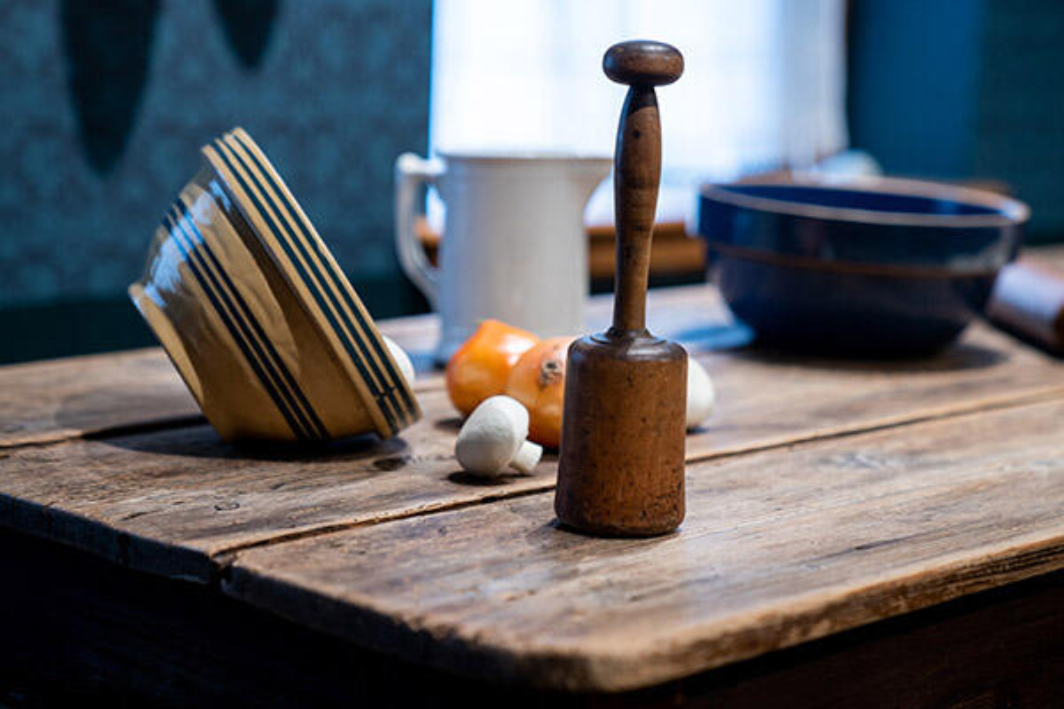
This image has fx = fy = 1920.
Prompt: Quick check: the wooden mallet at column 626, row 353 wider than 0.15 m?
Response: No

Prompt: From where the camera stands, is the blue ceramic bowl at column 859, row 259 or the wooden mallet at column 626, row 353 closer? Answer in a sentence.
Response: Between the blue ceramic bowl at column 859, row 259 and the wooden mallet at column 626, row 353, the one that comes first in depth is the wooden mallet.

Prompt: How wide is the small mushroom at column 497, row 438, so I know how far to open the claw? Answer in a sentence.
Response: A gripper closing on the small mushroom at column 497, row 438 needs an opening of about 0.05 m.

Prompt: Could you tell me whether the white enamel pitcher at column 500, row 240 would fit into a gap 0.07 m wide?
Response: No

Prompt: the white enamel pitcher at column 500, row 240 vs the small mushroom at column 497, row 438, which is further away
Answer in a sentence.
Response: From the camera's viewpoint, the farther of the white enamel pitcher at column 500, row 240 and the small mushroom at column 497, row 438 is the white enamel pitcher.

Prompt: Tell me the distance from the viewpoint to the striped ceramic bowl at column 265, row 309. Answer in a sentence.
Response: The depth of the striped ceramic bowl at column 265, row 309 is 1.24 m.

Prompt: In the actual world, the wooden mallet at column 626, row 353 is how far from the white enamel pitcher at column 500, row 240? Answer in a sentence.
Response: Going straight from the wooden mallet at column 626, row 353 to the white enamel pitcher at column 500, row 240 covers 0.47 m.

